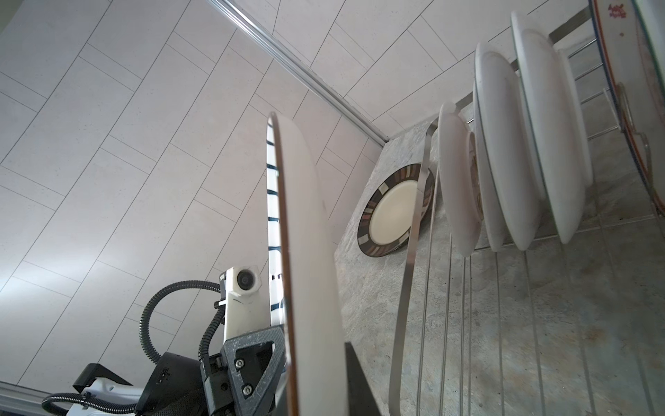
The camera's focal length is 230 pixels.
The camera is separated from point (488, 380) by 25.8 centimetres.
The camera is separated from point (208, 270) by 68.0 centimetres.
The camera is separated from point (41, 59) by 55.5 centimetres.
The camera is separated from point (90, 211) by 59.2 centimetres.
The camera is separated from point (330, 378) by 5.9 centimetres.
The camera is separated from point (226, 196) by 69.1 centimetres.
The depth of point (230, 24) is 67.9 centimetres.
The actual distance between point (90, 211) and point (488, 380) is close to 86.1 centimetres.
